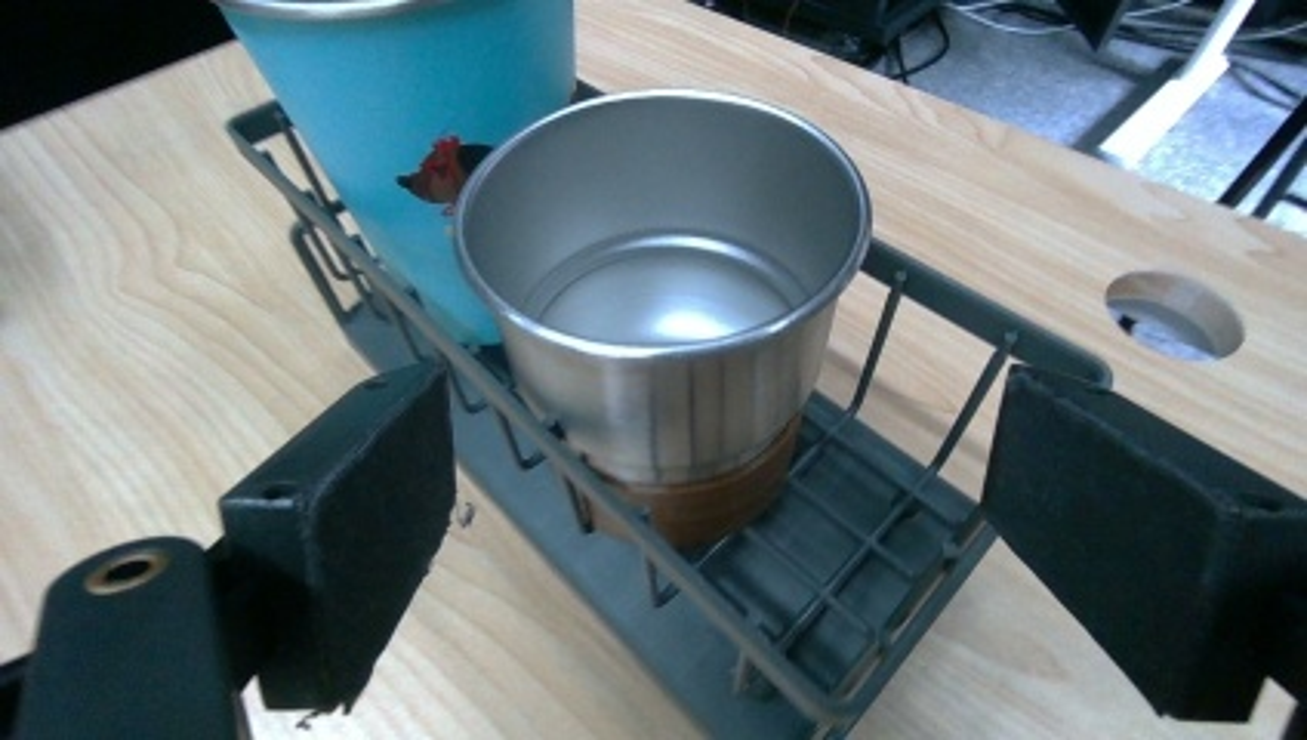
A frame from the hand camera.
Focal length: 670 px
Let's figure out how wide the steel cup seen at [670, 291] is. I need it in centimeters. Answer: 7.4 cm
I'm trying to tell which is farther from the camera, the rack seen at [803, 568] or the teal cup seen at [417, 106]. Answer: the rack
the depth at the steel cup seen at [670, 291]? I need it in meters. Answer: 0.164 m
